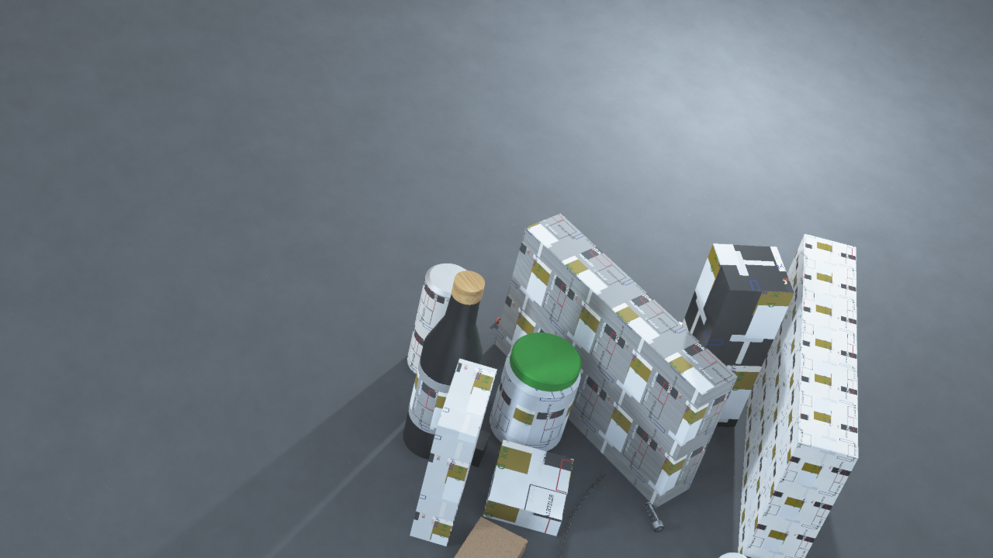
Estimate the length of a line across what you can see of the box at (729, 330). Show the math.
Real size ≈ 9.8 cm
Endpoints: (685, 313), (769, 346)
Size in pixels = sqrt((769 - 685)^2 + (346 - 313)^2) = 90 px
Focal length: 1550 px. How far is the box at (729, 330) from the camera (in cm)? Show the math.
Distance from the camera = focal length * real size / size in pixels = 1550 * 9.8 / 90 = 168.8 cm
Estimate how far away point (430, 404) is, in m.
1.565
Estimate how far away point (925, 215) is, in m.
2.106
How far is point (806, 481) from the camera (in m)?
1.491
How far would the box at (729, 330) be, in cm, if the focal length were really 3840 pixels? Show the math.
Distance from the camera = focal length * real size / size in pixels = 3840 * 9.8 / 90 = 418.1 cm
